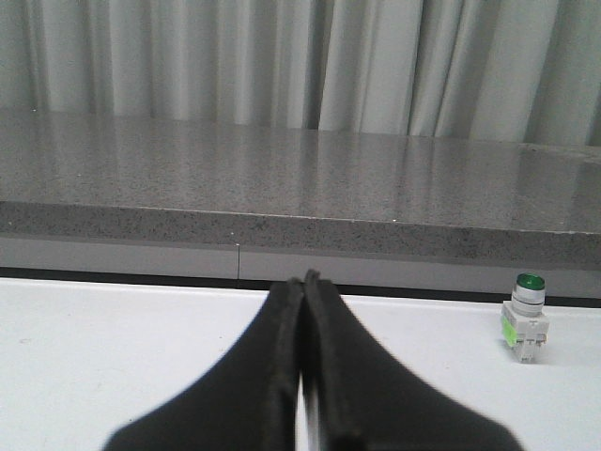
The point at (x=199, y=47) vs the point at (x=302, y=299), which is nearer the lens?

the point at (x=302, y=299)

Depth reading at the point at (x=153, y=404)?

36.5 centimeters

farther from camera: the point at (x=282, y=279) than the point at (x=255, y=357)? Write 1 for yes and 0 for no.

1

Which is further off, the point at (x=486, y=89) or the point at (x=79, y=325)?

the point at (x=486, y=89)

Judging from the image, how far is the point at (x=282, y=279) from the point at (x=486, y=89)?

84.1 centimeters

